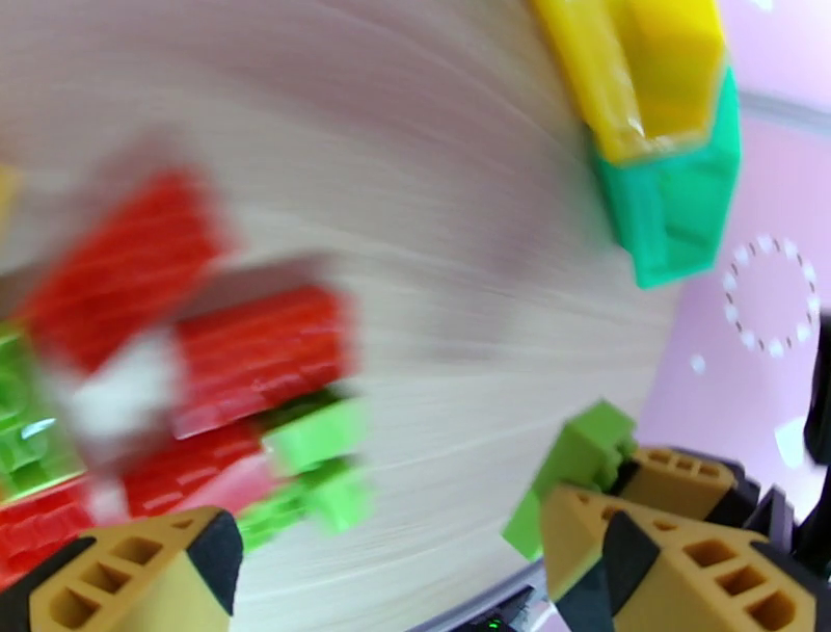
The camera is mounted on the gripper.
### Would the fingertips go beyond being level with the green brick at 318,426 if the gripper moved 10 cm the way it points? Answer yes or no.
Yes.

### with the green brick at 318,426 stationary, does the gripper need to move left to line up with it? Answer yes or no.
Yes.

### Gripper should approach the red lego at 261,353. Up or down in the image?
Up.

